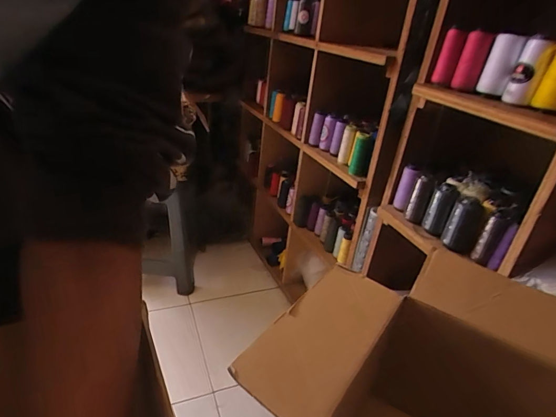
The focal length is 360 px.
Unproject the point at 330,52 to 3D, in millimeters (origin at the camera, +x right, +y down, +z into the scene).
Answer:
(148, -442, 1023)

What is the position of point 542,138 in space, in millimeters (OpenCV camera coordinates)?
(370, -98, 506)

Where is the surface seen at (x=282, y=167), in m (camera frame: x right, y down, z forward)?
(0.018, -0.160, 1.420)

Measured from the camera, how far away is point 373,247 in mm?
975

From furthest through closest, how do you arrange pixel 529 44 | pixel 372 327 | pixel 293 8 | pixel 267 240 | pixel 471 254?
1. pixel 267 240
2. pixel 293 8
3. pixel 471 254
4. pixel 529 44
5. pixel 372 327

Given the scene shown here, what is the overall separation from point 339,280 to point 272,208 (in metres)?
1.19

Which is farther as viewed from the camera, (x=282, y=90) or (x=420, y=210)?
(x=282, y=90)

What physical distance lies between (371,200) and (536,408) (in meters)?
0.56

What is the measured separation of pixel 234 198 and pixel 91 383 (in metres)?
1.63

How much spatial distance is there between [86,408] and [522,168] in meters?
0.67

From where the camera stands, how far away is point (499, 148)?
0.66 metres

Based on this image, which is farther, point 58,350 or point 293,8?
point 293,8

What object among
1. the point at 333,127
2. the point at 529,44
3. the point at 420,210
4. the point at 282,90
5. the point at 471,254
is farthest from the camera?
the point at 282,90

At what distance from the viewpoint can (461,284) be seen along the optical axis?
24.74 inches

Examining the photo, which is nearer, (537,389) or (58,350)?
(58,350)

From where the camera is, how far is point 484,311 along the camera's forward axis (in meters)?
0.60

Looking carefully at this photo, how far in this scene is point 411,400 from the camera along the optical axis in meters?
0.59

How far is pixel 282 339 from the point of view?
432 millimetres

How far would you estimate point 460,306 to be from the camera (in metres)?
0.64

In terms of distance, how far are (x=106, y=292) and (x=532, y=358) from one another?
0.53 m

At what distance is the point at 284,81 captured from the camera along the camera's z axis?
1.33 metres

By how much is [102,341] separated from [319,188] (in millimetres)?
1060

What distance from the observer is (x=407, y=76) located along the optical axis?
2.570 ft
